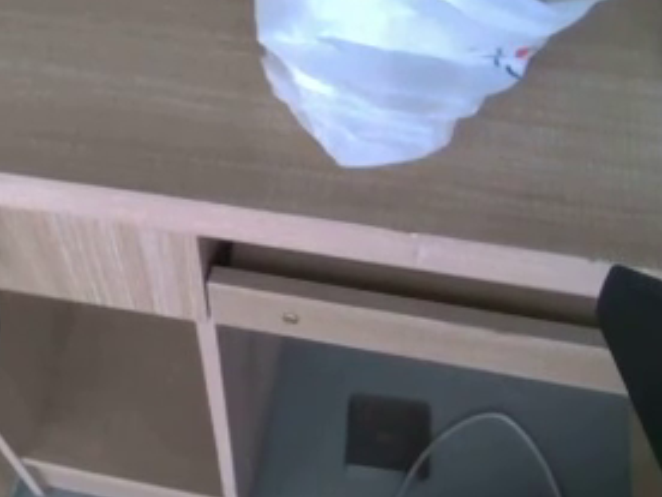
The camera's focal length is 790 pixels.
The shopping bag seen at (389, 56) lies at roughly 380 mm from the camera.
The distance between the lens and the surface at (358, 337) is 540 mm.
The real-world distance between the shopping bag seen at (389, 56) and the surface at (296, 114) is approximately 73 mm.
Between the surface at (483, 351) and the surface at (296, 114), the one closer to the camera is the surface at (296, 114).
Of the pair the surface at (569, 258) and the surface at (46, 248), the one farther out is the surface at (46, 248).
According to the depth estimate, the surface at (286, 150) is 444 mm from the camera.
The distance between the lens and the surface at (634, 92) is 490 mm.
